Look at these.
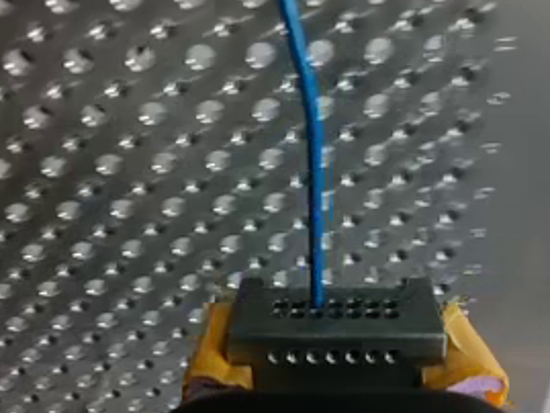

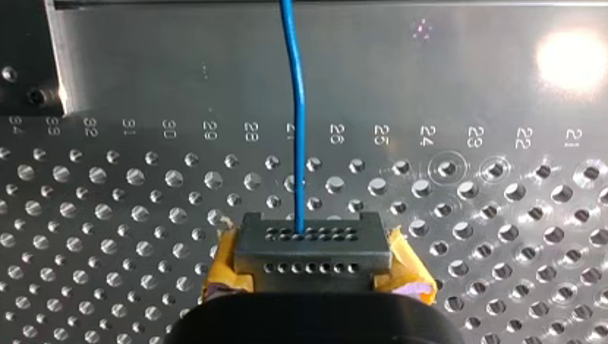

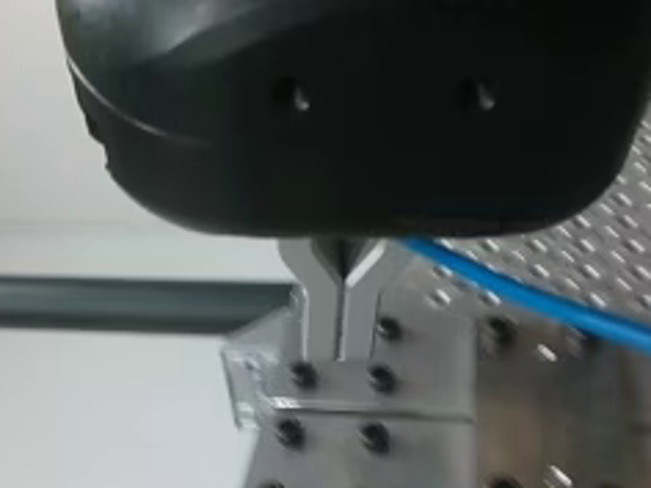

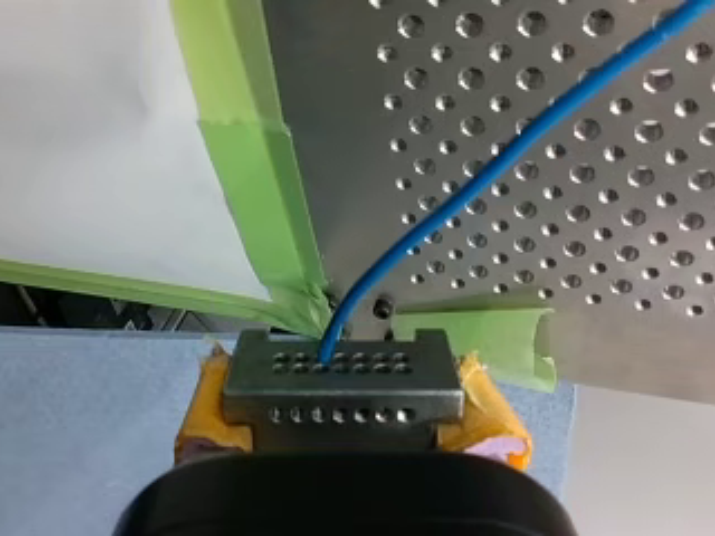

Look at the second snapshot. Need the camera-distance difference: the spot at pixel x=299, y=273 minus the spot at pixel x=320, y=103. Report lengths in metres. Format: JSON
{"estimate_m": -0.085}
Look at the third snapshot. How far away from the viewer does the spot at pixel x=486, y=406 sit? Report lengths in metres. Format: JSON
{"estimate_m": 0.292}
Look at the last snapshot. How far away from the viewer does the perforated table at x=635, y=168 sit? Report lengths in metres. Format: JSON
{"estimate_m": 0.255}
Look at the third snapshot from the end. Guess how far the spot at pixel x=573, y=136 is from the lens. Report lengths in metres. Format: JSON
{"estimate_m": 0.189}
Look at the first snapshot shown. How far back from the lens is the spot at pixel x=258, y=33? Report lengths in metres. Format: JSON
{"estimate_m": 0.209}
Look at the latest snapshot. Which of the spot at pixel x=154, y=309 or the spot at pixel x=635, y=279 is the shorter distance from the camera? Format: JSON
{"estimate": "spot at pixel x=635, y=279"}
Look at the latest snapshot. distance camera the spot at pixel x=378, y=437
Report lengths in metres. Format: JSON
{"estimate_m": 0.118}
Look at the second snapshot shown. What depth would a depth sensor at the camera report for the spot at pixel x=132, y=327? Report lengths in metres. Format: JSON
{"estimate_m": 0.252}
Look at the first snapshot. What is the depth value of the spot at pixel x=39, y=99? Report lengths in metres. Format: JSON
{"estimate_m": 0.224}
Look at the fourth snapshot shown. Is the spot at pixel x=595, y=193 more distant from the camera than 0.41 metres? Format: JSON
{"estimate": false}
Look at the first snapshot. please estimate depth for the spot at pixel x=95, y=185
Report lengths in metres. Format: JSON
{"estimate_m": 0.244}
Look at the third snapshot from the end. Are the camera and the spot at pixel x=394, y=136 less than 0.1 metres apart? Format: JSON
{"estimate": false}
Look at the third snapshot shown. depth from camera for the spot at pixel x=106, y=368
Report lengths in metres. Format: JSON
{"estimate_m": 1.407}
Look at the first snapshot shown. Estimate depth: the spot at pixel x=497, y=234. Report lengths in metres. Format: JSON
{"estimate_m": 0.253}
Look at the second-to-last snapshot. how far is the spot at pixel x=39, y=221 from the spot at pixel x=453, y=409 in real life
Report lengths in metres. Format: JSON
{"estimate_m": 1.620}
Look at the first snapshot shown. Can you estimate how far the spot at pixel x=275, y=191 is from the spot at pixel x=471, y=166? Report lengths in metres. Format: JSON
{"estimate_m": 0.077}
